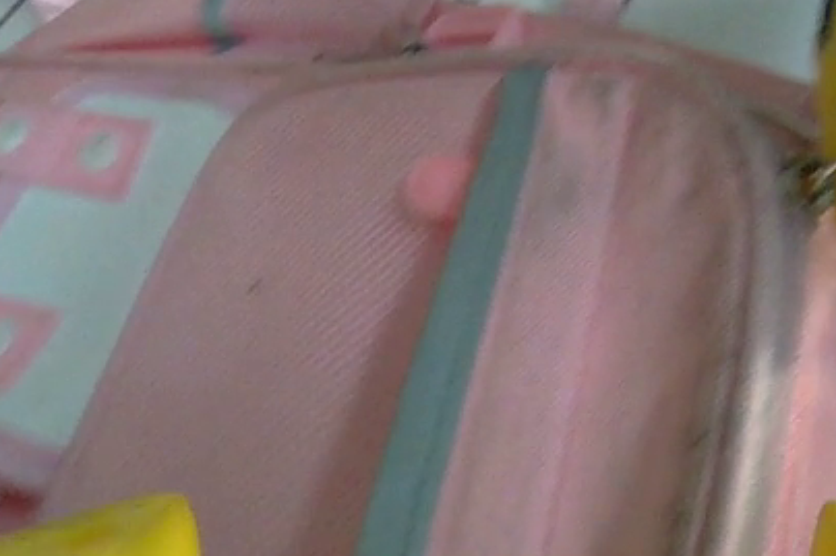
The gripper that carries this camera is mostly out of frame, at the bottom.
Q1. Does the backpack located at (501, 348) lie closer than 0.03 m to the tips of the claw?
A1. no

